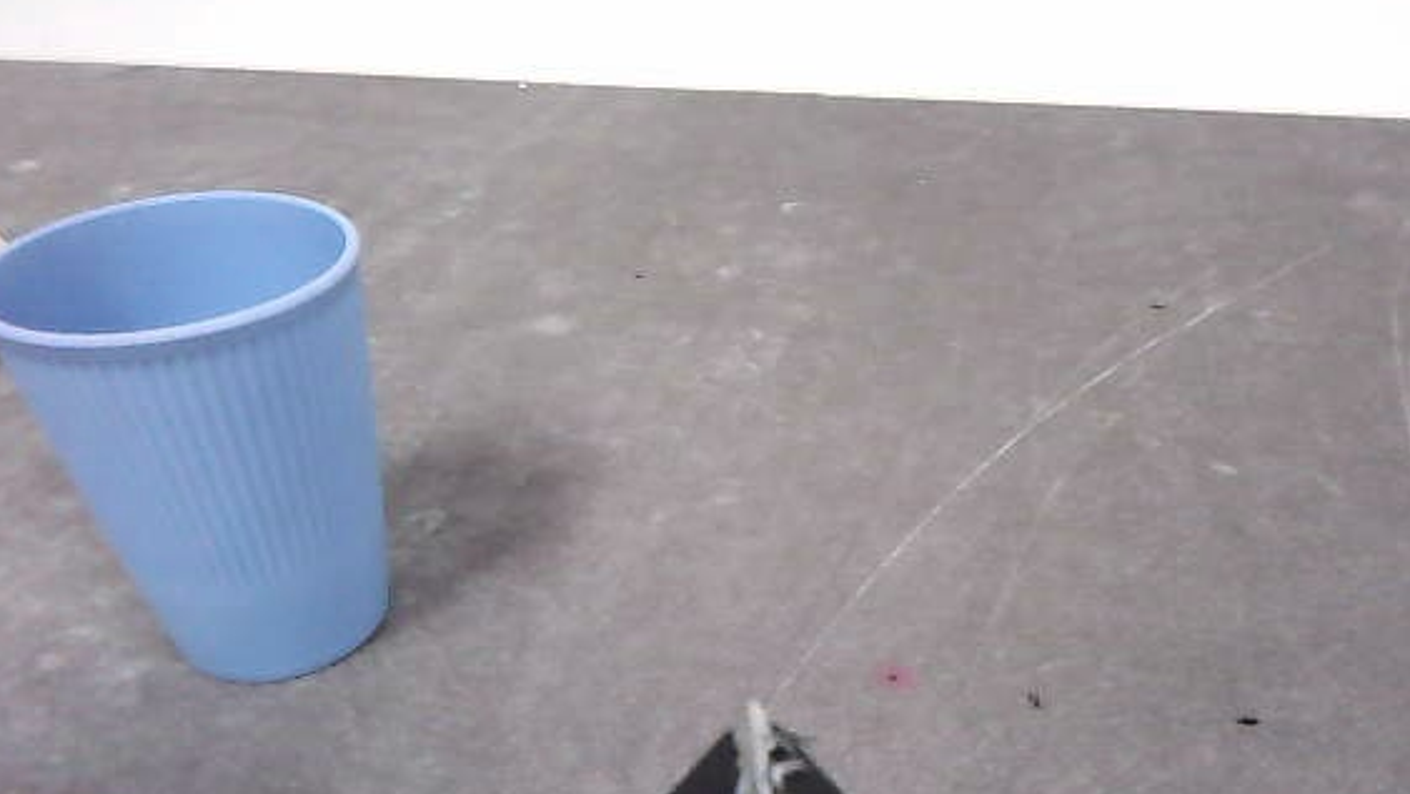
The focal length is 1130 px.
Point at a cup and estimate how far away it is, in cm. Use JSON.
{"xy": [199, 434], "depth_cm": 24.1}
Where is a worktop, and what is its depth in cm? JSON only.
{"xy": [1138, 447], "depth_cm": 38.2}
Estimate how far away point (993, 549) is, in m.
0.339
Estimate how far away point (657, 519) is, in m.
0.351
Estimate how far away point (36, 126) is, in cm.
64.8
